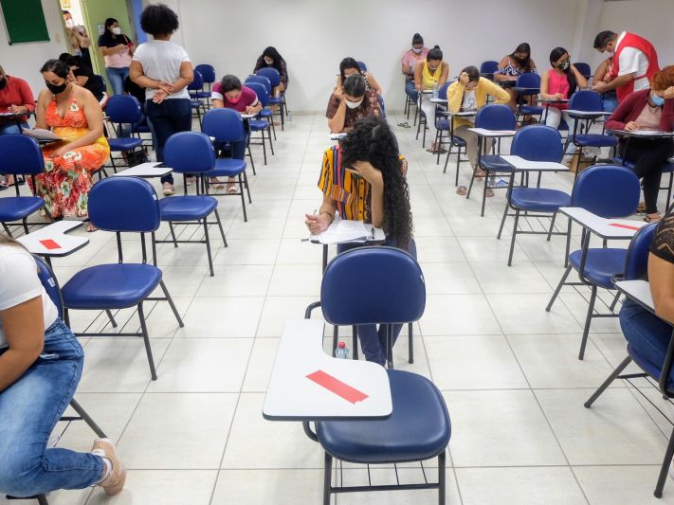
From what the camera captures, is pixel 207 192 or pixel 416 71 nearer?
pixel 207 192

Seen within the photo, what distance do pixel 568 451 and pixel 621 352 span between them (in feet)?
2.99

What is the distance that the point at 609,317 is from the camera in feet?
9.77

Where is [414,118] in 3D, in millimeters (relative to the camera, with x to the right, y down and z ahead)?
(1445, -2479, 8820)

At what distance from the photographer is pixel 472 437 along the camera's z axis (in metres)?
2.12

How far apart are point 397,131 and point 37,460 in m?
7.47

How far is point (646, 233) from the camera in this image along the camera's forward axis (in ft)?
6.62

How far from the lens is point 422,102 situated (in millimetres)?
7241

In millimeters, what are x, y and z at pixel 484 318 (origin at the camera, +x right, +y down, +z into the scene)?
(934, 419, 2991)

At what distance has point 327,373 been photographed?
143 cm

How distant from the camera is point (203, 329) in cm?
295

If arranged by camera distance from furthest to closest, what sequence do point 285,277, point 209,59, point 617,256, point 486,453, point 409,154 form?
point 209,59, point 409,154, point 285,277, point 617,256, point 486,453

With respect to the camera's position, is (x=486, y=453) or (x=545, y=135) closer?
(x=486, y=453)

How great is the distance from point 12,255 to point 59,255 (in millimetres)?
704

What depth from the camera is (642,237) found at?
2.02 meters

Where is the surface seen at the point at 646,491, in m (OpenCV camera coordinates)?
(1.22, 0.94, 1.85)

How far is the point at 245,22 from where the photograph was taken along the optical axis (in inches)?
368

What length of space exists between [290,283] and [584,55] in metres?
8.67

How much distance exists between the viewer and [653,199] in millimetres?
4409

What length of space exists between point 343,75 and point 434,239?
209 cm

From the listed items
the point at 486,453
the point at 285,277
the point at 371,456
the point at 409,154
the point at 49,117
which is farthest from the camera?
the point at 409,154

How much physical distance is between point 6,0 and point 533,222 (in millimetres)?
6924

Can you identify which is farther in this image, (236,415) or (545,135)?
(545,135)
